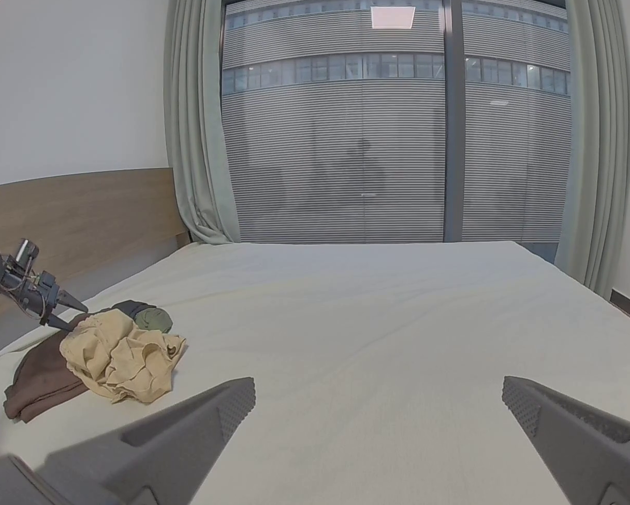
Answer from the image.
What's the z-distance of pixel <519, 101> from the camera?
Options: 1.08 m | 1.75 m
1.08 m
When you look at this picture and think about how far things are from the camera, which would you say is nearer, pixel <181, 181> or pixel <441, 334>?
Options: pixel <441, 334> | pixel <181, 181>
pixel <441, 334>
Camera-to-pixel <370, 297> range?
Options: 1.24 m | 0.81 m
0.81 m
